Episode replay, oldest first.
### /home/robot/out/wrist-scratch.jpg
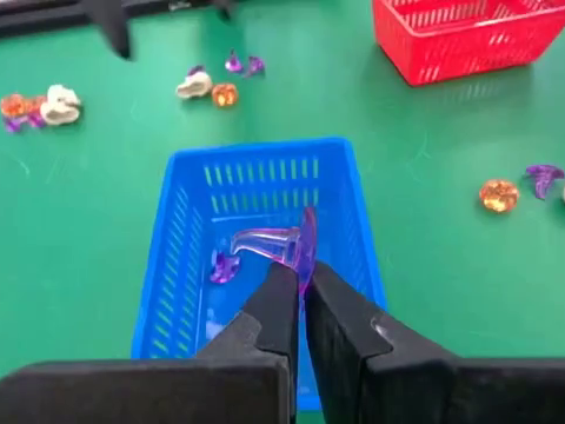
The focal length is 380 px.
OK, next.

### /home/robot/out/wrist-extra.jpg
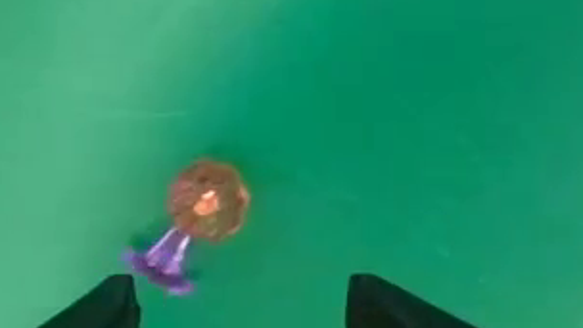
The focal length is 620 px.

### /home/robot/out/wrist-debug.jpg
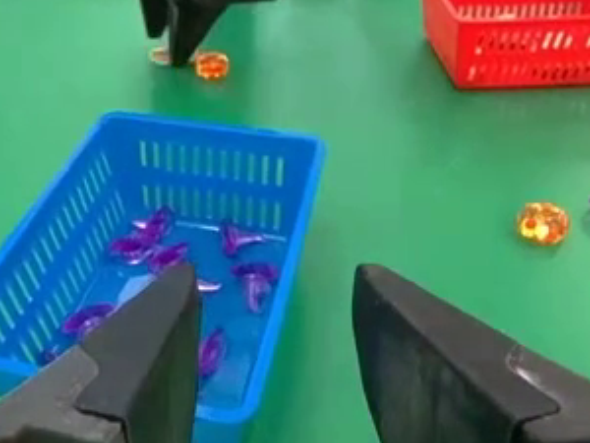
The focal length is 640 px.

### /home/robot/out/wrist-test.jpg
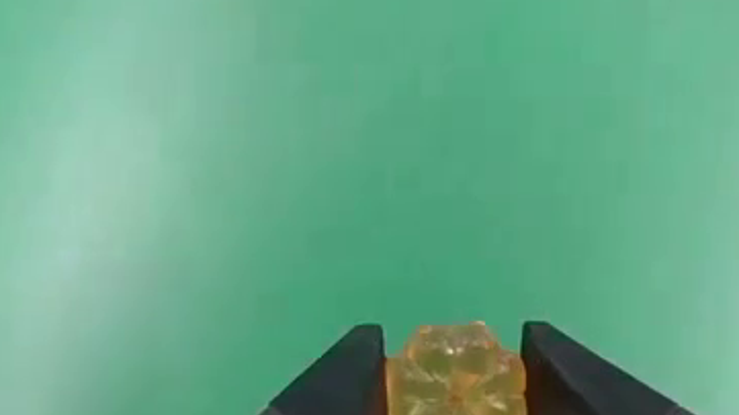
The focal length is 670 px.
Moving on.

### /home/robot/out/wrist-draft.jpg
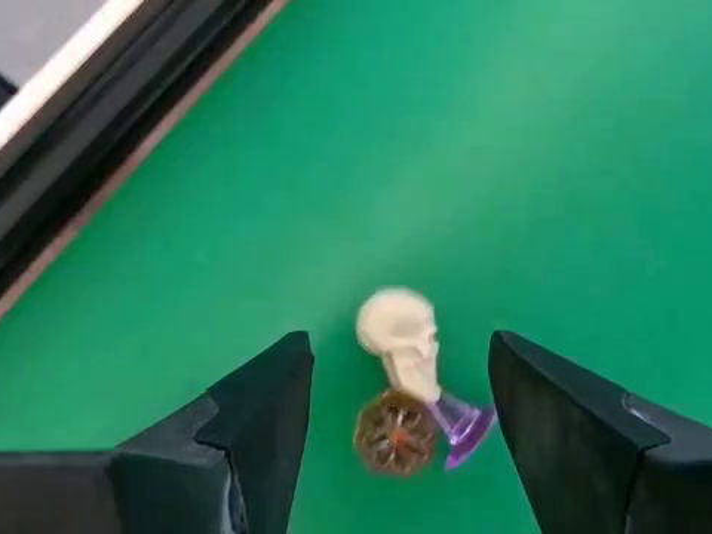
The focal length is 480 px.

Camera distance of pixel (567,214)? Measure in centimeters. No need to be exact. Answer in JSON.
{"value_cm": 15}
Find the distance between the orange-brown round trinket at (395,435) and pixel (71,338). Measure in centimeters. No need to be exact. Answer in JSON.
{"value_cm": 10}
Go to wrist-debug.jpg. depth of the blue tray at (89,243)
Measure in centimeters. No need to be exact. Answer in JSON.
{"value_cm": 29}
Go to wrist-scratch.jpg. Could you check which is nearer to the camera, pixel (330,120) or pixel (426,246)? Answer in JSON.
{"value": "pixel (426,246)"}
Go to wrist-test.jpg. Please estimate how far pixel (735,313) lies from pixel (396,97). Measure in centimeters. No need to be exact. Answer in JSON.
{"value_cm": 11}
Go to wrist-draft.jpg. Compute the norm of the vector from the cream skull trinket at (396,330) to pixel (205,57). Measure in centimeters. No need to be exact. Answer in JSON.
{"value_cm": 11}
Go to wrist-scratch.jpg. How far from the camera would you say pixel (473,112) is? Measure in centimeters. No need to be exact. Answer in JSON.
{"value_cm": 34}
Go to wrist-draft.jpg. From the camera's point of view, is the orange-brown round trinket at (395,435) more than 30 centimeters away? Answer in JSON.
{"value": false}
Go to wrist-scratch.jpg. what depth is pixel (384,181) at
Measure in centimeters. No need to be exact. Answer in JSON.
{"value_cm": 29}
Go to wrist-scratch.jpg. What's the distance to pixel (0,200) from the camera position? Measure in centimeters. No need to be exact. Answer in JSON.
{"value_cm": 30}
